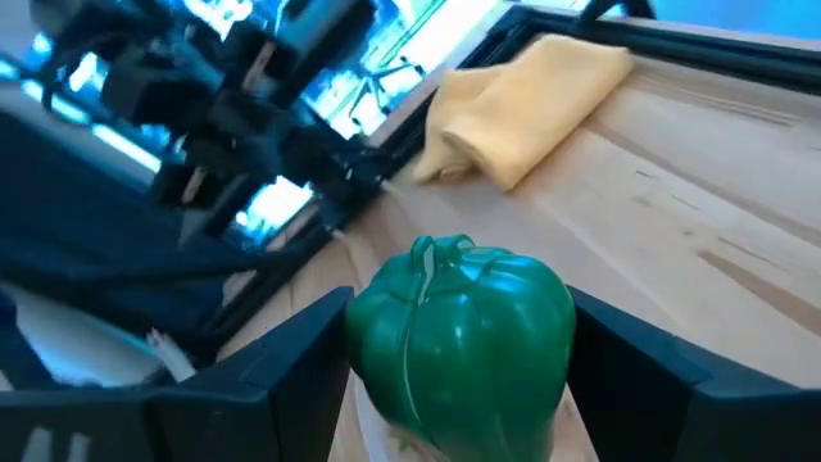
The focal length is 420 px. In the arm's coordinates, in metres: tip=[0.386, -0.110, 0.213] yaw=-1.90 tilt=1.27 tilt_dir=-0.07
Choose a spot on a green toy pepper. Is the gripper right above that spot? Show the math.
Green toy pepper: pixel (462, 339)
Spot straight below the gripper: (458, 304)
Error right in the picture ≈ 0.012 m
Error up in the picture ≈ -0.025 m
Picture right, in the arm's axes = (cos(yaw), sin(yaw)) = (cos(-1.90), sin(-1.90)) = (-0.323, -0.946)
Picture up, in the arm's axes = (-sin(yaw), cos(yaw)) = (0.946, -0.323)
Move = error right × picture right + error up × picture up = 0.012 × (-0.323, -0.946) + (-0.025) × (0.946, -0.323) = (-0.028, -0.003) m
New position = tip + move = (0.386, -0.110) + (-0.028, -0.003) = (0.358, -0.113) m
Length of the move = √((-0.028)² + (-0.003)²) = 0.028 m
Lined up (within 0.02 m)? 0.028 ≥ 0.02, so no
